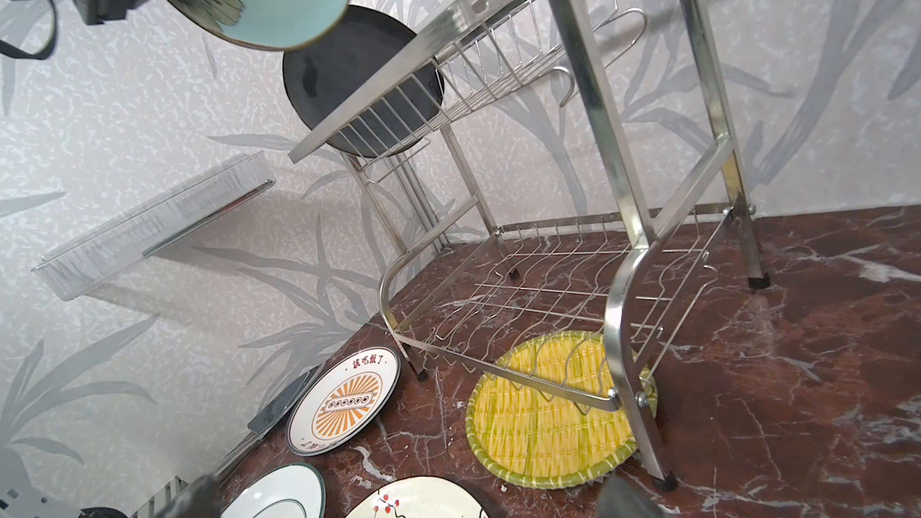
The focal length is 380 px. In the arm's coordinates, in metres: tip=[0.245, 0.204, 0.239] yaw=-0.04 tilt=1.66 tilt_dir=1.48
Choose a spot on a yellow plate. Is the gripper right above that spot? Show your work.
Yellow plate: pixel (541, 444)
Going straight down, the gripper lands: below the image
Gap right in the image ≈ 0.026 m
Gap up in the image ≈ 0.204 m
Image right, in the arm's axes = (cos(yaw), sin(yaw)) = (cos(-0.04), sin(-0.04)) = (0.999, -0.040)
Image up, in the arm's axes = (-sin(yaw), cos(yaw)) = (0.040, 0.999)
Move = gap right × image right + gap up × image up = 0.026 × (0.999, -0.040) + 0.204 × (0.040, 0.999) = (0.034, 0.203) m
Target = tip + move = (0.245, 0.204) + (0.034, 0.203) = (0.279, 0.407) m
Distance to move = √(0.034² + 0.203²) = 0.206 m
Lined up (within 0.02 m)? 0.206 ≥ 0.02, so no
